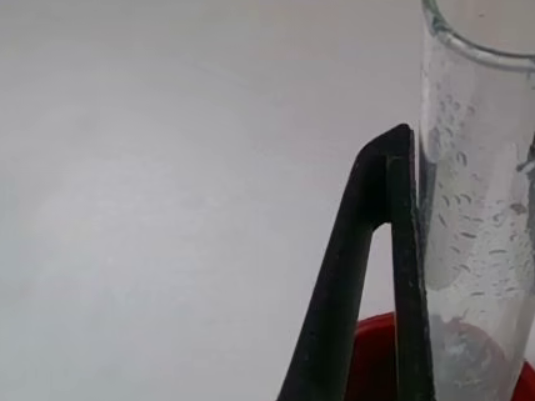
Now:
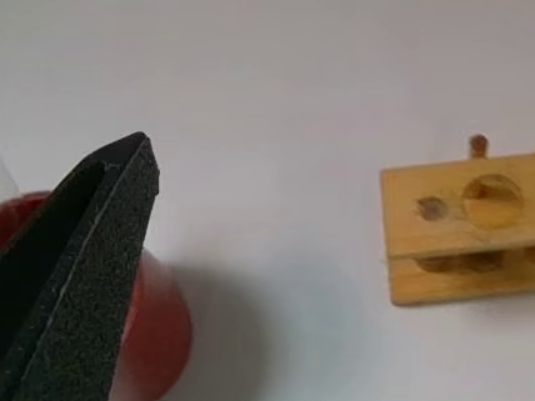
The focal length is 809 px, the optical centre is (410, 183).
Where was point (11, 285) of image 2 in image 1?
on the gripper
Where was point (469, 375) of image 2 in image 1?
out of view
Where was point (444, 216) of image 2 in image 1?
out of view
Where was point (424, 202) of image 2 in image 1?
out of view
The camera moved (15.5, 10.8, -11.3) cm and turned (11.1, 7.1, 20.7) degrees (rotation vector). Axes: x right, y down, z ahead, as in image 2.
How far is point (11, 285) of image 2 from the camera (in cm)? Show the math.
Match in image 1: it moves with the camera, so can't triangulate
Estimated depth ≈ 8.7 cm
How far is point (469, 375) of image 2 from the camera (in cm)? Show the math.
Match in image 1: out of view, so can't triangulate
Estimated depth ≈ 37.2 cm
